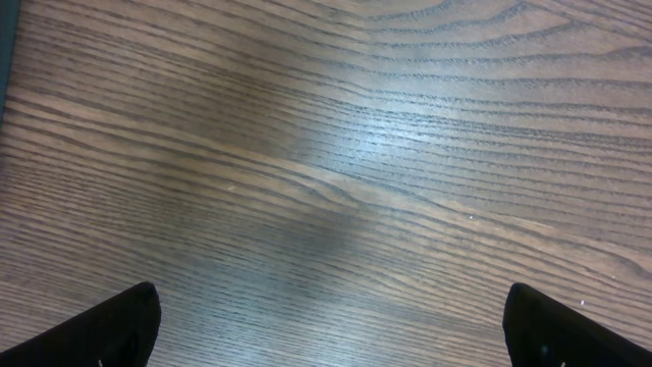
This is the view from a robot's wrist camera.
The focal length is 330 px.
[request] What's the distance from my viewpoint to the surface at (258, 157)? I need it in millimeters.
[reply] Close to 192 millimetres.
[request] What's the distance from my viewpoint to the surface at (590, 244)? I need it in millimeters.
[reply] Close to 212 millimetres.
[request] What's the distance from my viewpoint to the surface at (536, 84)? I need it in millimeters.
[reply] Close to 195 millimetres.
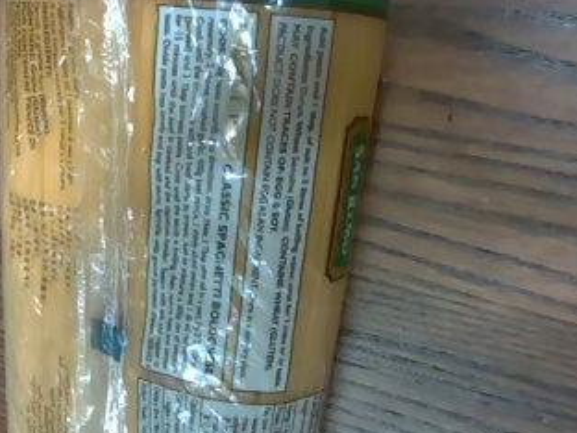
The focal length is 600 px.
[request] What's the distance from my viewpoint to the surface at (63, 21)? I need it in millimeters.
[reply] Close to 115 millimetres.
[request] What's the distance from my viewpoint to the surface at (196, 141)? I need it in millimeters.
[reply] Close to 111 millimetres.
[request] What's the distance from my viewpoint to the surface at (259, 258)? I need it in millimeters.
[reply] Close to 117 millimetres.
